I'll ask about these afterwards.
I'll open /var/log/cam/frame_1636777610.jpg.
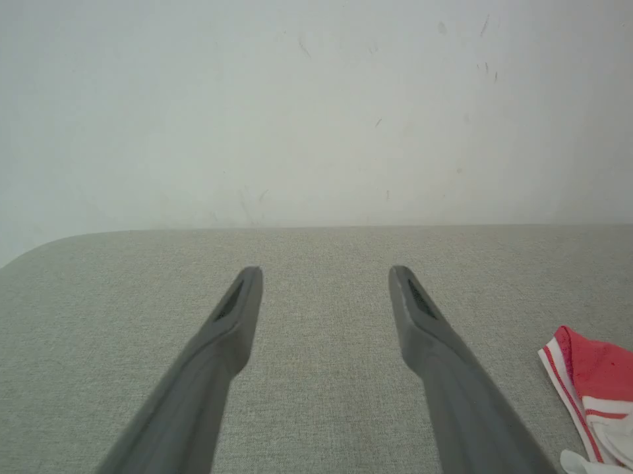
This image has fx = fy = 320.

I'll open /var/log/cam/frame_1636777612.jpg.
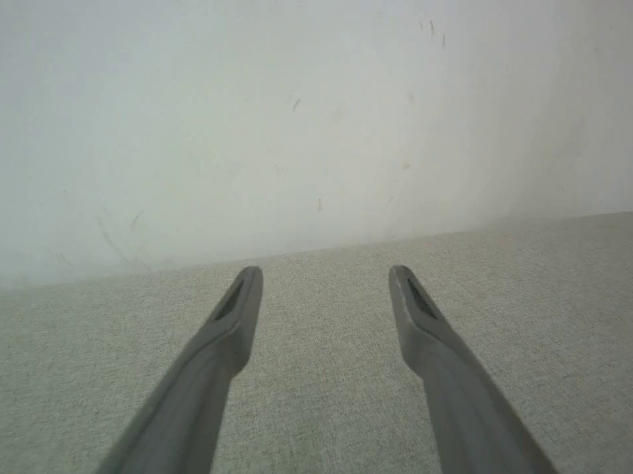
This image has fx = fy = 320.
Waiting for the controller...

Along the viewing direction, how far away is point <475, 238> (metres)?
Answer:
0.308 metres from the camera.
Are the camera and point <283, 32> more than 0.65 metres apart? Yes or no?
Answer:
No.
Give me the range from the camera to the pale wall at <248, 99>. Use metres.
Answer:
It's 0.362 metres away.
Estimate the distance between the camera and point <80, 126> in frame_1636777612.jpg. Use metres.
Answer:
About 0.343 metres.
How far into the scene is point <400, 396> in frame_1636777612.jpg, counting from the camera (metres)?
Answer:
It's 0.167 metres away.
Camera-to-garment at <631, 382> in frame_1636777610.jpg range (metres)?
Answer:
Its depth is about 0.199 metres.
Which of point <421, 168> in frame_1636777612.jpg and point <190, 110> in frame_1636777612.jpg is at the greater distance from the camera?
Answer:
The farther one is point <421, 168> in frame_1636777612.jpg.
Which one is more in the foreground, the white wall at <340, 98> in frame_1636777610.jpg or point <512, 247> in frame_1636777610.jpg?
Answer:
Point <512, 247> in frame_1636777610.jpg is nearer the lens.
